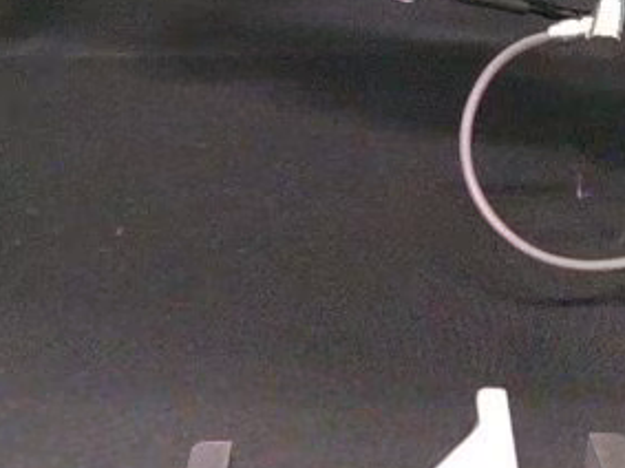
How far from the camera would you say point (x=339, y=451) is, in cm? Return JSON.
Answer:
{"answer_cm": 24.0}
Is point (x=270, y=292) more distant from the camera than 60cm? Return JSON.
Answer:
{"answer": false}
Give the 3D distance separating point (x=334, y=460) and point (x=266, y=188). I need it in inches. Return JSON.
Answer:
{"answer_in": 4.3}
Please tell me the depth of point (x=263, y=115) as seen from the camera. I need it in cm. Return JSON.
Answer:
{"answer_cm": 33.9}
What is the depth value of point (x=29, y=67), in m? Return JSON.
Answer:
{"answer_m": 0.353}
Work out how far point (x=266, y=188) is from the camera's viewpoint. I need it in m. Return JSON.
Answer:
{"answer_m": 0.311}
